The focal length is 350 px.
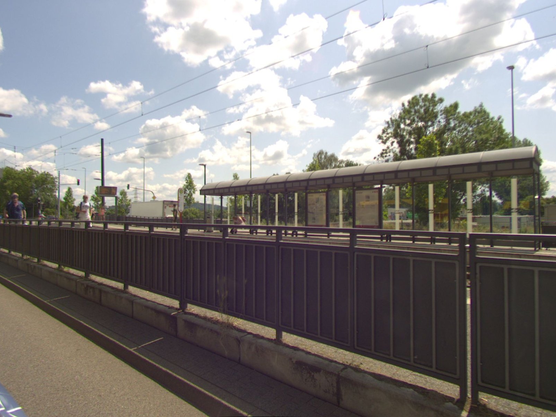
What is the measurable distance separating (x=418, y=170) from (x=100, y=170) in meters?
31.3

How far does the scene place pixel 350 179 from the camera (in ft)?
48.3

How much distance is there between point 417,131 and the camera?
42998mm

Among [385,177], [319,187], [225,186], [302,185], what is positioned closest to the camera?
[385,177]

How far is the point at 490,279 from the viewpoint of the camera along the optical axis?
26.8 feet

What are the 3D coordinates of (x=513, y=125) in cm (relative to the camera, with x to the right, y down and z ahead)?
(1746, -598, 2669)

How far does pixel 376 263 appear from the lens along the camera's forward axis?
11.2 meters

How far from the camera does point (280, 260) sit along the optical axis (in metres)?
11.8

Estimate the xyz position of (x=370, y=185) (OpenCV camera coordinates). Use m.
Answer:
(4.21, -1.03, 16.06)

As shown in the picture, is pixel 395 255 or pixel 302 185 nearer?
pixel 395 255

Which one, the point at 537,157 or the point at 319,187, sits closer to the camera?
the point at 537,157

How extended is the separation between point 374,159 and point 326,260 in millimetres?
38545

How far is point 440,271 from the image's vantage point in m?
8.75

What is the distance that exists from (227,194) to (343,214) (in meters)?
8.43

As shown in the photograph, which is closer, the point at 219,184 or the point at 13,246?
the point at 13,246

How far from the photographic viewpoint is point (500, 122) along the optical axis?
4296 centimetres

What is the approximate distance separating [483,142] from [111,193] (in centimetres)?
3861

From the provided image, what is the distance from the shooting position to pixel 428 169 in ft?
41.8

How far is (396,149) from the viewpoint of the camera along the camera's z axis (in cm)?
4724

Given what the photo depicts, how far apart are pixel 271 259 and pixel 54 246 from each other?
6.95m

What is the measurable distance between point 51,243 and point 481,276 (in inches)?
372

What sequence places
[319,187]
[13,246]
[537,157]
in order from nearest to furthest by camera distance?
1. [13,246]
2. [537,157]
3. [319,187]

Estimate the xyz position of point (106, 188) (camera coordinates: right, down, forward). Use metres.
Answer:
(-16.20, -1.82, 31.86)
